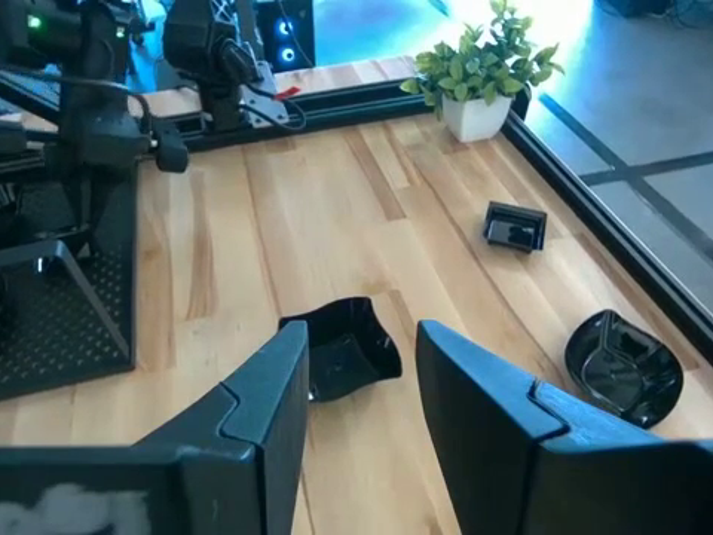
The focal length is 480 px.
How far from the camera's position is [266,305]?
468mm

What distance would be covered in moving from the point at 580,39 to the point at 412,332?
3008 millimetres

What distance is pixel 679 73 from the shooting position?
8.362ft

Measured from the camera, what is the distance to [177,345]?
1.426 feet

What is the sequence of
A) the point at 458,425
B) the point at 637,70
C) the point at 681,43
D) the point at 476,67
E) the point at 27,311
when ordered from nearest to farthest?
the point at 458,425, the point at 27,311, the point at 476,67, the point at 637,70, the point at 681,43

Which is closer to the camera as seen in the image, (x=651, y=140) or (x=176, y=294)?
(x=176, y=294)

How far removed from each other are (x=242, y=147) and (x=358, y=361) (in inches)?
14.39

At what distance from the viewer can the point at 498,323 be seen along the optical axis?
457 millimetres

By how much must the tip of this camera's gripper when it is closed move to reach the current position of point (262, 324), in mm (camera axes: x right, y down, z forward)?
(-93, 36, 343)

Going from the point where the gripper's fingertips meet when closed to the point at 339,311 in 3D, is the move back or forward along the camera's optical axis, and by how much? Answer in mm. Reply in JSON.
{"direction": "forward", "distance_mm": 315}

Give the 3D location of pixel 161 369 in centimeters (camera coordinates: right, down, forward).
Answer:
(-17.3, 9.0, 41.8)

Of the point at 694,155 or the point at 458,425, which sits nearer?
the point at 458,425

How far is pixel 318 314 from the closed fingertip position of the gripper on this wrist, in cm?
31.5

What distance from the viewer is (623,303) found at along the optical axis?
47.2cm

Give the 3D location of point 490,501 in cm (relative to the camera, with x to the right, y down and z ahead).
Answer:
(2.0, 3.5, 7.3)

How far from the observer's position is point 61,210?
55.4 centimetres

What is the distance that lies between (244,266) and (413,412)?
22.7 centimetres

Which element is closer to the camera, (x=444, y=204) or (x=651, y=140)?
(x=444, y=204)

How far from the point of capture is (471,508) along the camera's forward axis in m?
0.08

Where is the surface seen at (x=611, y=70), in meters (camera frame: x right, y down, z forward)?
(1.320, -1.024, 2.569)

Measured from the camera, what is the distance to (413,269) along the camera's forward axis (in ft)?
1.64

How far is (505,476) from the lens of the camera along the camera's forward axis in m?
0.07

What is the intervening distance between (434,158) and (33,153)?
0.53m

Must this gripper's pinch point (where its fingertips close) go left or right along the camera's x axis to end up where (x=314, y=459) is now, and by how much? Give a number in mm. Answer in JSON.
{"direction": "left", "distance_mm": 37}

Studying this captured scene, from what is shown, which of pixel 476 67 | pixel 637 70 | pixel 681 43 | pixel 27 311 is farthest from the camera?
pixel 681 43

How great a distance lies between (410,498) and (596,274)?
0.30 metres

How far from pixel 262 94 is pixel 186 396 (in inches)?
17.71
